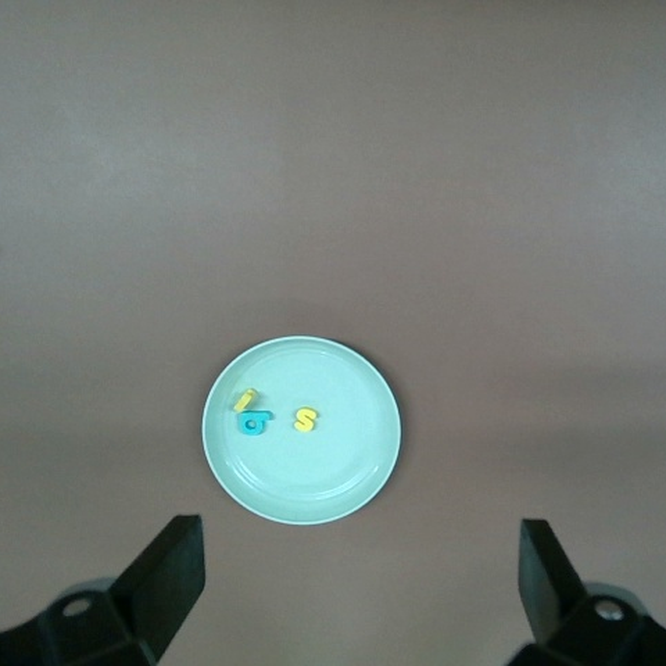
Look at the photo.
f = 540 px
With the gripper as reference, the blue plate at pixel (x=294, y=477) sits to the left.
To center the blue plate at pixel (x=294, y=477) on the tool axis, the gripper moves 9.9 cm left and 13.8 cm down.
